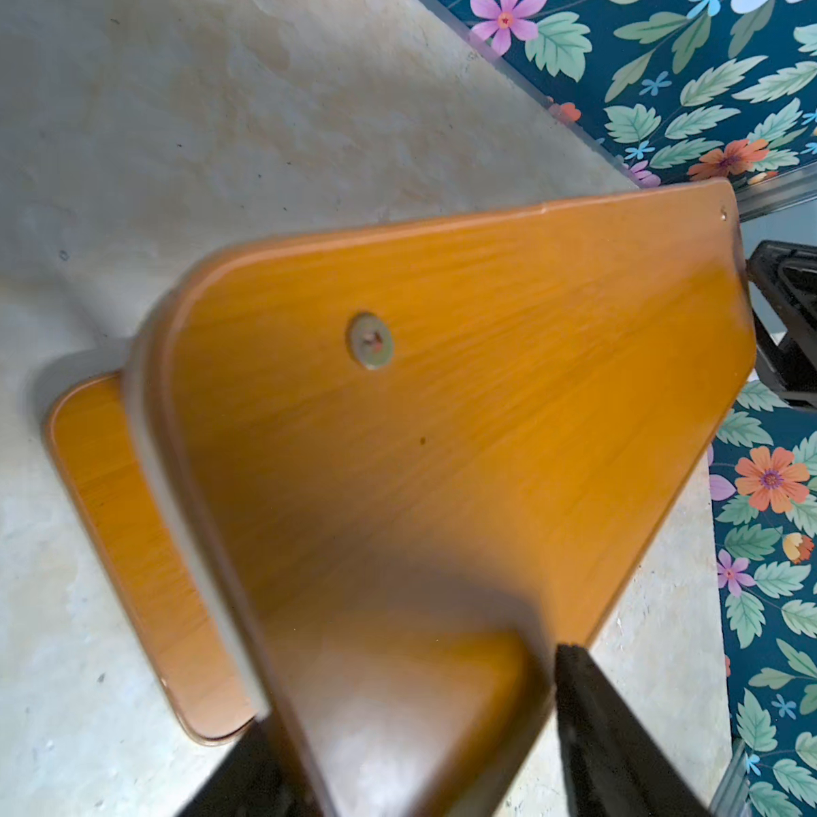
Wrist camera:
> Quick check: fingertips to the top board @ (458, 423), along the approach axis, how far (cm)?
1.2
> The top board @ (458, 423) relative to the end effector axis, up/down, as seen from the wrist camera (cm)?
4.8 up
